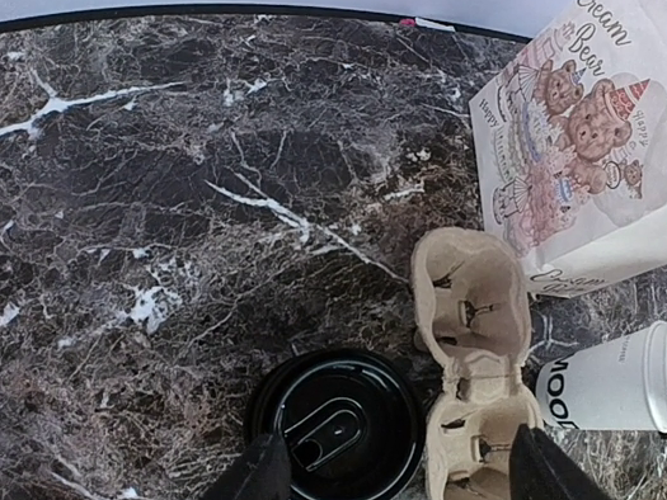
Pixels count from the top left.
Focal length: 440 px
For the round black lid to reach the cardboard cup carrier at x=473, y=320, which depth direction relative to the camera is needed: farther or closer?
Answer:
Farther
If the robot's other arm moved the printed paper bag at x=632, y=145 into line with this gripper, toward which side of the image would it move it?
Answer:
Left
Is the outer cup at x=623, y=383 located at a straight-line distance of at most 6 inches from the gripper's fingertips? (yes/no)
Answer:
No
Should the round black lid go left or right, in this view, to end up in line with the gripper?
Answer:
Right
